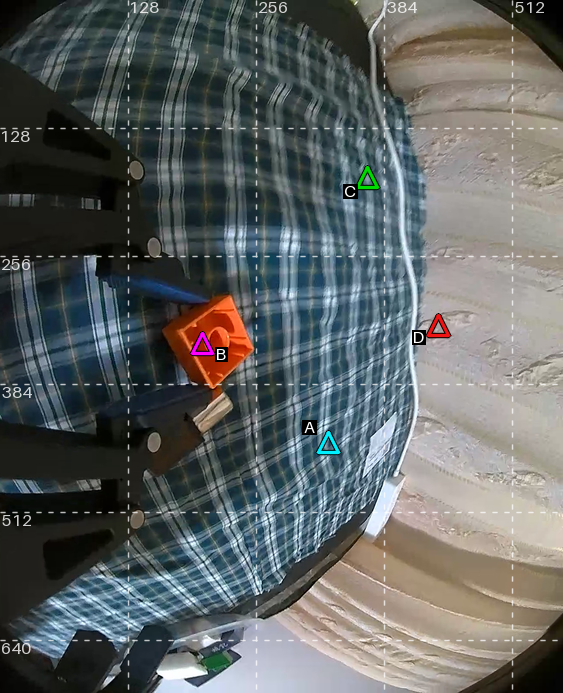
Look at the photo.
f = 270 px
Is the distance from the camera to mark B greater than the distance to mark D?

no

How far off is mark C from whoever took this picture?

8.4 inches

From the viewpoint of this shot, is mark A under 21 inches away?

yes

